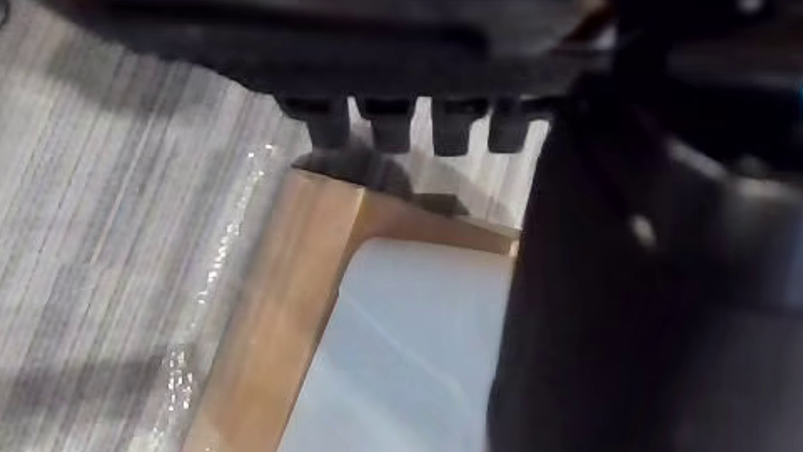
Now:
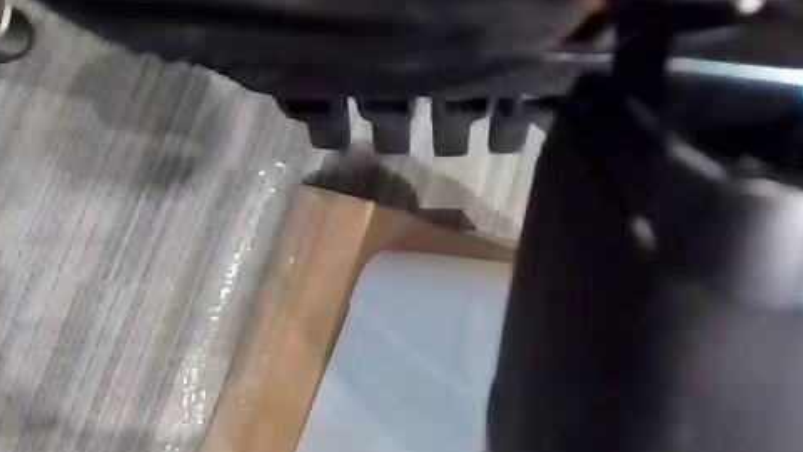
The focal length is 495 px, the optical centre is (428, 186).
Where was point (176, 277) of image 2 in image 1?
[161, 260]
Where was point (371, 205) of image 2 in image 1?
[362, 191]
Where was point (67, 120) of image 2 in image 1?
[46, 98]
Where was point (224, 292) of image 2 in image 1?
[211, 276]
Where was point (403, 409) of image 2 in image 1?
[391, 400]
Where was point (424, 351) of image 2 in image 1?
[414, 342]
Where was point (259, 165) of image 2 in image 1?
[248, 147]
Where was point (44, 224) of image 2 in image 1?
[23, 205]
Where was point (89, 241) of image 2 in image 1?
[70, 222]
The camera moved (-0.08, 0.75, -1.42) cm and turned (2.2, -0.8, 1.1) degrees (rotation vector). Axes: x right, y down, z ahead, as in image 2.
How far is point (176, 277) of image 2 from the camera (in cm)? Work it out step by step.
Same point in image 1: (161, 260)
Lens distortion: small
With the camera's turn undone = (161, 260) rotated by (-2.2, 0.8, -1.1) degrees = (170, 284)
Parallax in y = 284 - 277 = 7 px, too small to triangulate
Depth ~ 65.6 cm
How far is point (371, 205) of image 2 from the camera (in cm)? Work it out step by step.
Same point in image 1: (362, 191)
Lens distortion: small
With the camera's turn undone = (362, 191) rotated by (-2.2, 0.8, -1.1) degrees = (369, 211)
Parallax in y = 211 - 205 = 6 px, too small to triangulate
Depth ~ 61.1 cm
